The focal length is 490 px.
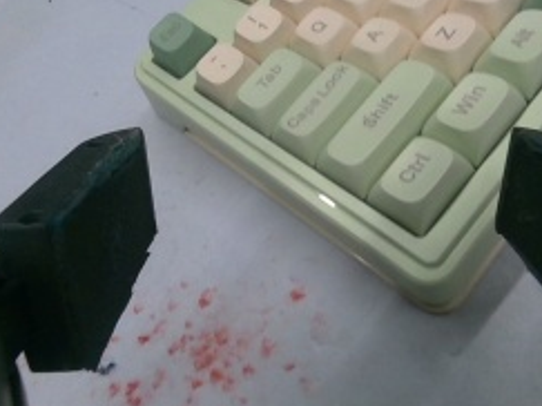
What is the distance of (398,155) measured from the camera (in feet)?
0.412

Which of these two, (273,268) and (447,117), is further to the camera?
(273,268)

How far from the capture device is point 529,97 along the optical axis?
12.1cm

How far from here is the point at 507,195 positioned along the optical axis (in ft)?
0.313

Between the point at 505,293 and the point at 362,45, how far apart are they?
0.080 metres

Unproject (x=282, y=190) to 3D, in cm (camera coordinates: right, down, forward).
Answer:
(0.4, -0.4, 14.6)

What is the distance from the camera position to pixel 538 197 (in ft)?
0.283

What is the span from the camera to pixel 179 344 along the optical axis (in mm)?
157

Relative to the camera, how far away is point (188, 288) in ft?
0.541

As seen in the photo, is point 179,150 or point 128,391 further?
point 179,150

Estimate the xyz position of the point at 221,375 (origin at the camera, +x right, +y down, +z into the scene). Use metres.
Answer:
(-0.014, 0.051, 0.146)

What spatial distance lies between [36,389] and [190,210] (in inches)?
3.13

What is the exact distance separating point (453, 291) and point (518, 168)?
0.040 meters

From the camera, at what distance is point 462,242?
0.114 meters

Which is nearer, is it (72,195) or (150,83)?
(72,195)

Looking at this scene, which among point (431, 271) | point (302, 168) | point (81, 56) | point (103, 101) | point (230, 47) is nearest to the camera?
point (431, 271)

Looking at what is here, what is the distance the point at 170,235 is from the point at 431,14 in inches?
4.53

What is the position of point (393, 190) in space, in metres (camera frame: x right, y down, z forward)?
(0.030, -0.003, 0.117)

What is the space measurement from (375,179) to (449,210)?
0.020 m

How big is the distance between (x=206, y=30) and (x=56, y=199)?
11.9 centimetres

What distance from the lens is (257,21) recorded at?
6.27 inches

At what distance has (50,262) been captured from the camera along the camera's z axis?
7.3 centimetres

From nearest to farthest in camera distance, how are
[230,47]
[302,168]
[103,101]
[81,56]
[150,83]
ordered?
[302,168] → [230,47] → [150,83] → [103,101] → [81,56]
